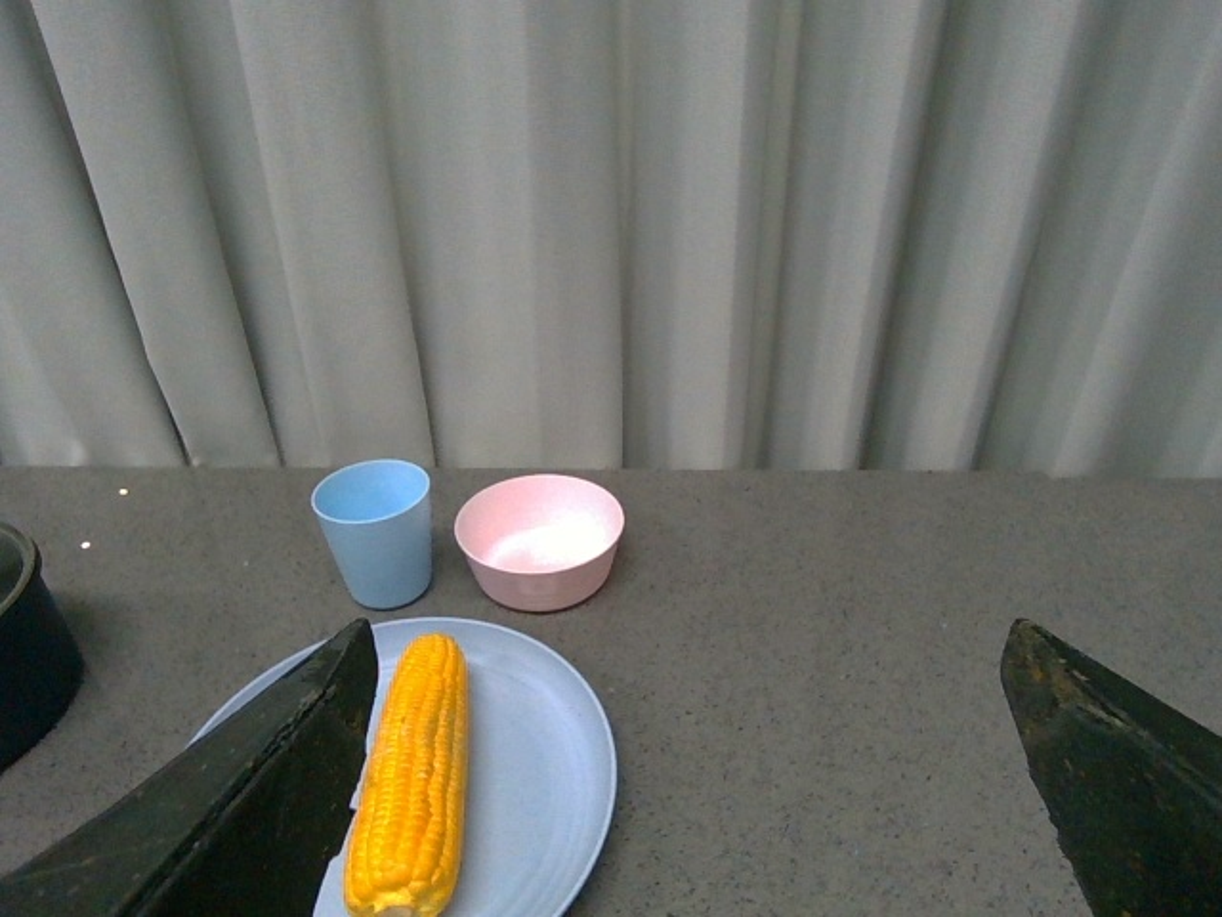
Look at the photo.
Query: What displacement of the pink bowl at (537, 535), in camera-frame left/right, up/down and forward/back, would make it coincide with the corn at (405, 851)?
Result: 2.9 centimetres to the left, then 10.8 centimetres down, then 27.4 centimetres back
Query: Suppose the fingers open to 22 centimetres. Is the pink bowl at (537, 535) too wide to slip between them? (yes/no)
Result: no
Query: Is the blue cup wider than what fits between fingers that open to 10 centimetres? (yes/no)
Result: no
Query: Does the corn lie farther from the camera than the blue cup, or closer to it?
Result: closer
Query: Tell me whether the blue cup needs to go down or up in the image to reach the corn.
Result: down
Query: To sit in the horizontal centre of the image, should the blue cup move right or left?
Result: right
